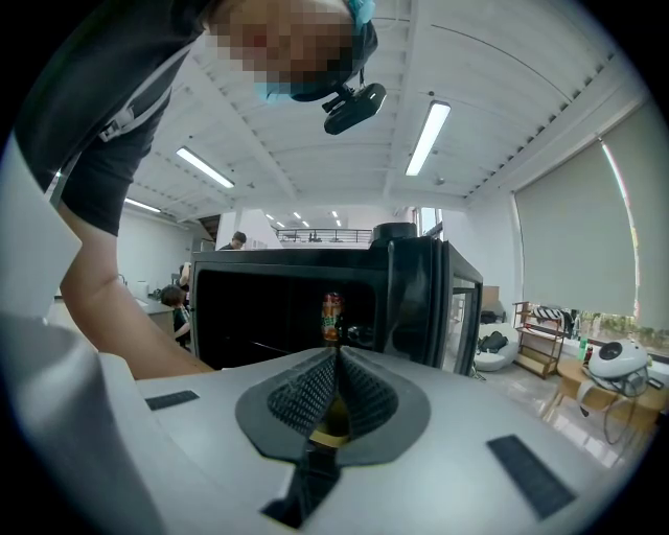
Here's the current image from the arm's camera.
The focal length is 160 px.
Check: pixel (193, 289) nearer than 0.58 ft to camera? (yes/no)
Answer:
no
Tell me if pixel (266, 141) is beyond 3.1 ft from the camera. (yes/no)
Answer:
yes
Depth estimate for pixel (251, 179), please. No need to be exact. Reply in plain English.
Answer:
Pixel (251, 179) is at a depth of 11 ft.
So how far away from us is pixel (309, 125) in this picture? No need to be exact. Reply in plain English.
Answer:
The distance between the camera and pixel (309, 125) comes out to 6 ft.
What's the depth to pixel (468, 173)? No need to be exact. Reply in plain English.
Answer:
Pixel (468, 173) lies at roughly 8 ft from the camera.
